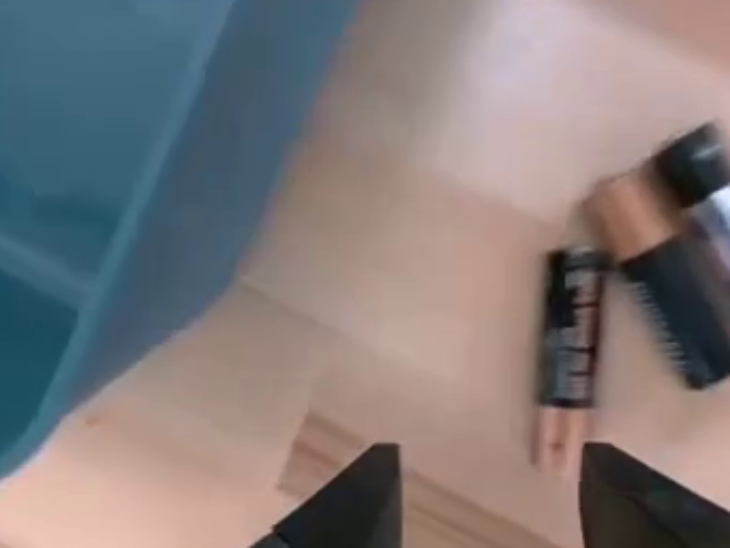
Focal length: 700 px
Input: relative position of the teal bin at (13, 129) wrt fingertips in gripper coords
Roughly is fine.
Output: left: 4 in; up: 2 in; forward: 3 in
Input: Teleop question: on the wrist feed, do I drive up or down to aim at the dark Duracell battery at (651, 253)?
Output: up
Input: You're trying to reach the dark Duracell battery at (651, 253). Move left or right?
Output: right
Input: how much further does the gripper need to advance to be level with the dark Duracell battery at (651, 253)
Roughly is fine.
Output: 2 in
